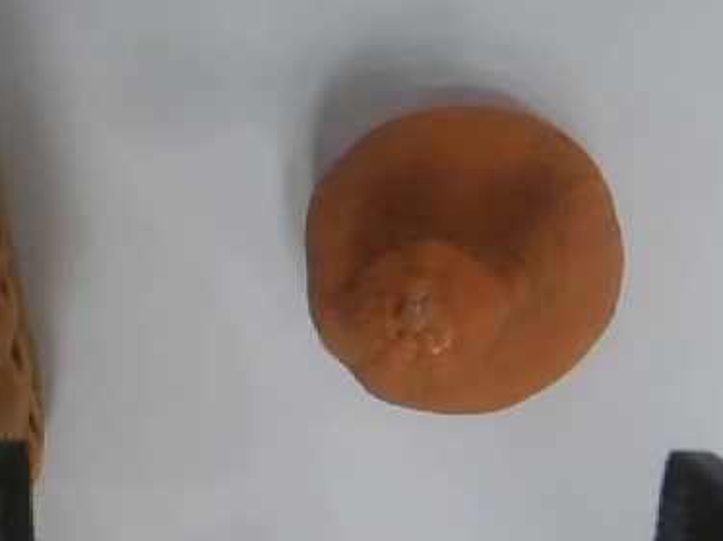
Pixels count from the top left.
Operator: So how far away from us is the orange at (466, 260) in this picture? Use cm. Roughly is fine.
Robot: 23 cm
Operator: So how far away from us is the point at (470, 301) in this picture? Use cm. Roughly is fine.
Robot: 22 cm
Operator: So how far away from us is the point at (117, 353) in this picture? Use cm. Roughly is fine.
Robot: 31 cm
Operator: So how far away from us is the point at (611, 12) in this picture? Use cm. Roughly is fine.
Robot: 27 cm
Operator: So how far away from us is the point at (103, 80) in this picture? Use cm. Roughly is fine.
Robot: 30 cm
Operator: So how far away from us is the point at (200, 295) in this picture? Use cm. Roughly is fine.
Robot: 31 cm
